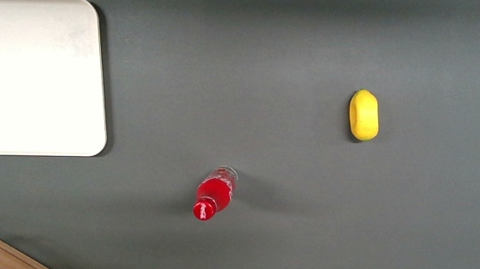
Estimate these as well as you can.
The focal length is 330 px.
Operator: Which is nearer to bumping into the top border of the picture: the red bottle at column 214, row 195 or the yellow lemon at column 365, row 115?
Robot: the yellow lemon
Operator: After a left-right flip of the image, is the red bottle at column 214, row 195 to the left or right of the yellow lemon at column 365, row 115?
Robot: right
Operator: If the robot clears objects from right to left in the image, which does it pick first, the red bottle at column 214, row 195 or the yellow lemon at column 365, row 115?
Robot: the yellow lemon
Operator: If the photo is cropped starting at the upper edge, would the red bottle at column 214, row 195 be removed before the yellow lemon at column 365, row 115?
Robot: no
